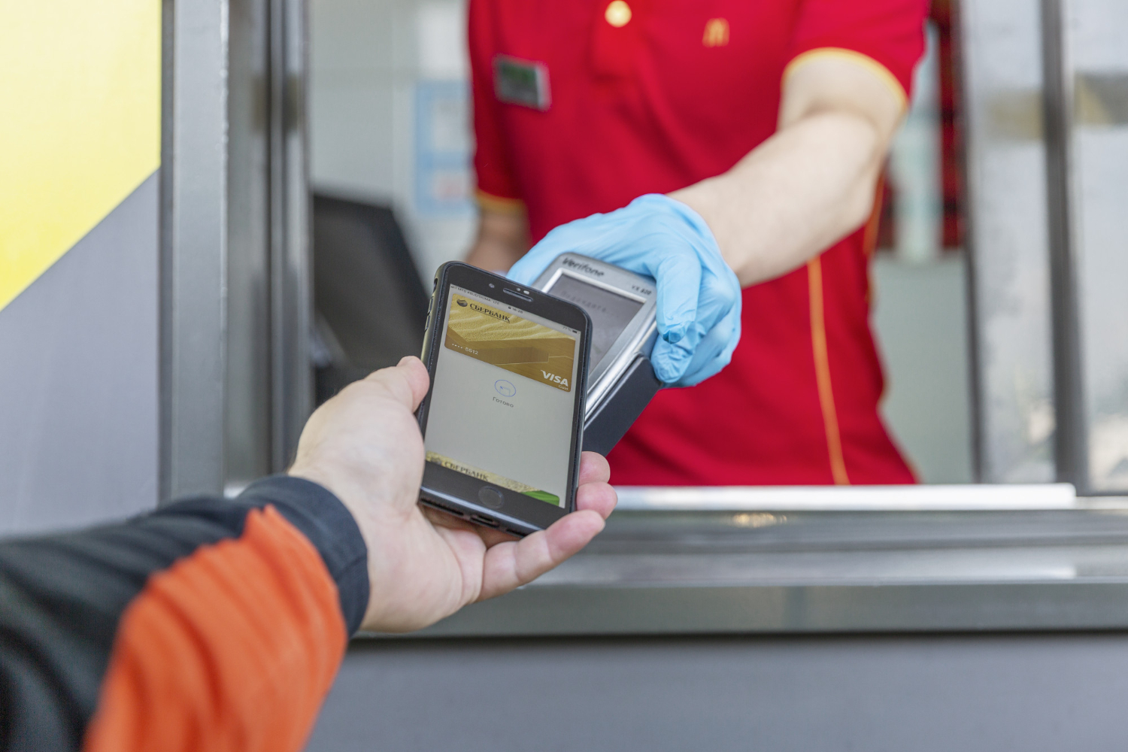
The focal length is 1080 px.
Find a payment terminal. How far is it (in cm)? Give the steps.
Pixel: (609, 342)
Opposite edges: (593, 259), (625, 432)
Size in the image = sqrt((625 - 593)^2 + (432 - 259)^2) = 176 px
True size: about 8.2 cm
Distance = focal length * true size / size in the image = 1080 * 8.2 / 176 = 50.3 cm
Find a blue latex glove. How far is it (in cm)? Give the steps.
Pixel: (674, 272)
Opposite edges: (586, 218), (735, 342)
Size in the image = sqrt((735 - 586)^2 + (342 - 218)^2) = 194 px
True size: about 9.5 cm
Distance = focal length * true size / size in the image = 1080 * 9.5 / 194 = 52.9 cm
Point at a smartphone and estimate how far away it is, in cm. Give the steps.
Pixel: (503, 401)
Opposite edges: (496, 275), (507, 532)
Size in the image = sqrt((507 - 496)^2 + (532 - 275)^2) = 257 px
True size: about 10.9 cm
Distance = focal length * true size / size in the image = 1080 * 10.9 / 257 = 45.8 cm
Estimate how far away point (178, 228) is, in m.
0.569
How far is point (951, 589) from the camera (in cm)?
54.2
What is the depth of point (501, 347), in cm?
46.4
